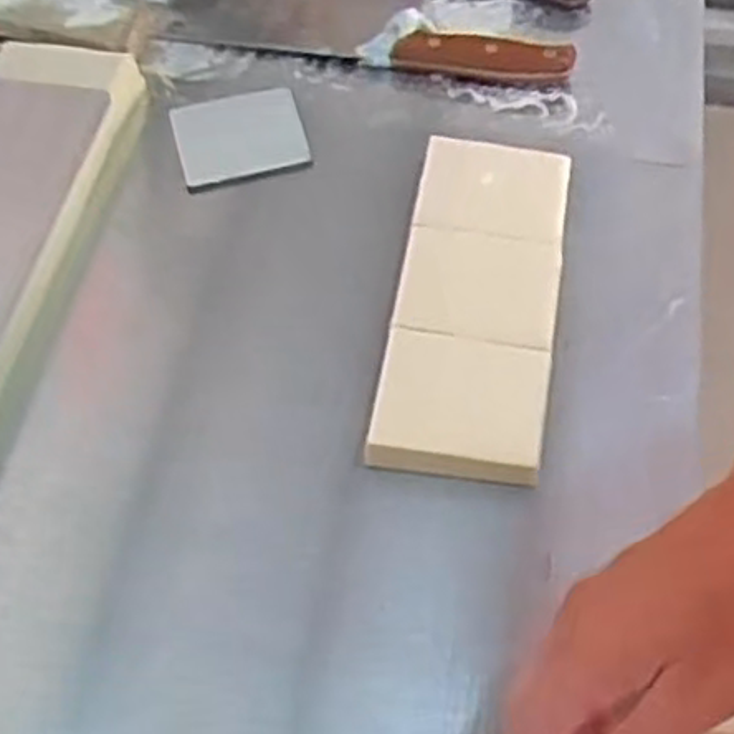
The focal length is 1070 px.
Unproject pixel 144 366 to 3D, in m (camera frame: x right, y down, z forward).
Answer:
(-0.129, 0.000, 0.635)

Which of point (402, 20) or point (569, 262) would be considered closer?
point (569, 262)

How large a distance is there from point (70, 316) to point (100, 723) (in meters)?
0.246

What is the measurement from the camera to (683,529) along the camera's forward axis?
0.409 metres

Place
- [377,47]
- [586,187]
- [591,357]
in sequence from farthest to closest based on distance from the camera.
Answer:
[377,47]
[586,187]
[591,357]

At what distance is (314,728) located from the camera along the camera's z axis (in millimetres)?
499

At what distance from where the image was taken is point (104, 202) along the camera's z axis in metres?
0.675

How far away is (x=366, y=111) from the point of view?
0.750 metres

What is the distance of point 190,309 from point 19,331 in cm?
10.1

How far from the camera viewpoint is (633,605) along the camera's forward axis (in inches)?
15.65

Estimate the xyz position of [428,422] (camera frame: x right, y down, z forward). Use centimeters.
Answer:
(3.3, 3.0, 56.6)

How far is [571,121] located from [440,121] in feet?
0.299

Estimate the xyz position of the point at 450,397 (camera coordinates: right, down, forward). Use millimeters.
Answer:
(46, 17, 579)

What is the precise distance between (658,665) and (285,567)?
0.768ft

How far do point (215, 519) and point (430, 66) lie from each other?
14.66 inches

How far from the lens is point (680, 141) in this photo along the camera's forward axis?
728mm

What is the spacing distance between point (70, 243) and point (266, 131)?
0.496 feet

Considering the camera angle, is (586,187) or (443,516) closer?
(443,516)

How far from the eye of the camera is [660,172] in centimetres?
71.1

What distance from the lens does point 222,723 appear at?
0.502 metres

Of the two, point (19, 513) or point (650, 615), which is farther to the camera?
point (19, 513)

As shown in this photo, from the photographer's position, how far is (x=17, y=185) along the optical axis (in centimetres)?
72.4

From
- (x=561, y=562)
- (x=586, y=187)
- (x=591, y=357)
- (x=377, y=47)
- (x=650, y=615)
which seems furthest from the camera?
(x=377, y=47)
